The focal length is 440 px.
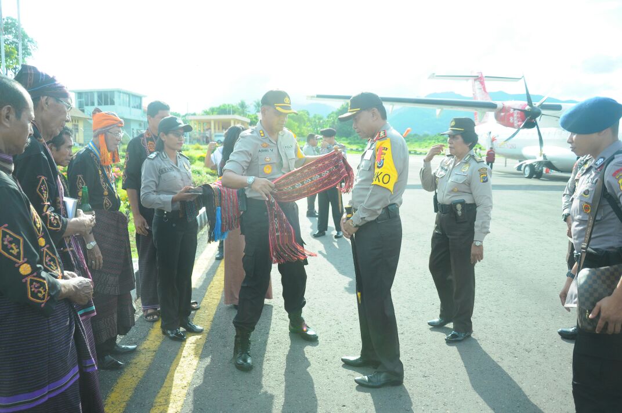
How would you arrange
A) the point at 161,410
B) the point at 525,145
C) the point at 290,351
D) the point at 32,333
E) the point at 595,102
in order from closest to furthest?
the point at 32,333
the point at 595,102
the point at 161,410
the point at 290,351
the point at 525,145

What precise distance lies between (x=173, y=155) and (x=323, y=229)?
16.9 feet

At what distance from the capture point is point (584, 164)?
10.2 feet

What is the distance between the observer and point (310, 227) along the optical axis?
10031mm

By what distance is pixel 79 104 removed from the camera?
65.6m

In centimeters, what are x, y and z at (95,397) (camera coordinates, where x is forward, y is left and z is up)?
(227, 112, -99)

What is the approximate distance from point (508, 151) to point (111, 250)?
2790 cm

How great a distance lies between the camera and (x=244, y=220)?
12.7ft

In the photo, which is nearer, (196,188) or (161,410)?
(161,410)

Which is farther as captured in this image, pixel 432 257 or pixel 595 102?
pixel 432 257

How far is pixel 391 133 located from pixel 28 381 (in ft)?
8.92

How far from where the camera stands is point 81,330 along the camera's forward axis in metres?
2.21

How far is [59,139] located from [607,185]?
145 inches

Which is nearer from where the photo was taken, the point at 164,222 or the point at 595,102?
the point at 595,102

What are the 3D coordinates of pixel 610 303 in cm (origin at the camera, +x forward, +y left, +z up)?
(216, -148, -48)

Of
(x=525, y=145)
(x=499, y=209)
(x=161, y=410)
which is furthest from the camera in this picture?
(x=525, y=145)

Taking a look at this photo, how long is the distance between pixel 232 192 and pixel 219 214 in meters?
0.24

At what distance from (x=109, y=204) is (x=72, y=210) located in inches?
53.2

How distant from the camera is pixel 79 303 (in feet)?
6.91

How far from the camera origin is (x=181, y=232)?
4262 mm

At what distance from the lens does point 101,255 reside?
317cm

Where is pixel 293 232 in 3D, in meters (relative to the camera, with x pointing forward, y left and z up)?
(3.84, 0.16, -0.23)

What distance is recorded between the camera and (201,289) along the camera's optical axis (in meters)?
5.65
